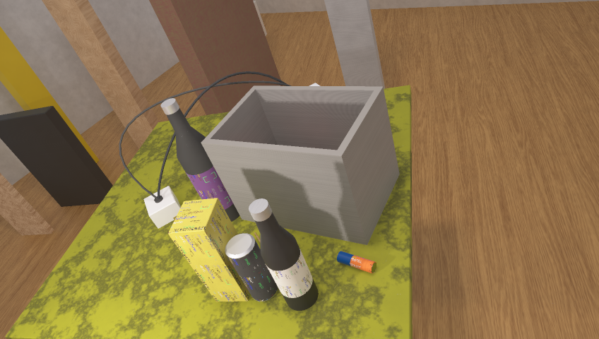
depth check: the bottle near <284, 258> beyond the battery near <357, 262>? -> No
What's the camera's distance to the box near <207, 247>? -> Approximately 0.705m
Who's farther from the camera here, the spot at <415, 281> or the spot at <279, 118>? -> The spot at <415, 281>
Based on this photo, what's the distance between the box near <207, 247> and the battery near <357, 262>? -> Approximately 0.262m
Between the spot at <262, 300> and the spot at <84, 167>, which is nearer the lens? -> The spot at <262, 300>
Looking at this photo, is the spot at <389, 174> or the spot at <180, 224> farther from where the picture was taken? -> The spot at <389, 174>
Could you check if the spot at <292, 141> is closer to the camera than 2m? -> Yes
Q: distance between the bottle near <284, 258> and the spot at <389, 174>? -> Approximately 0.325m
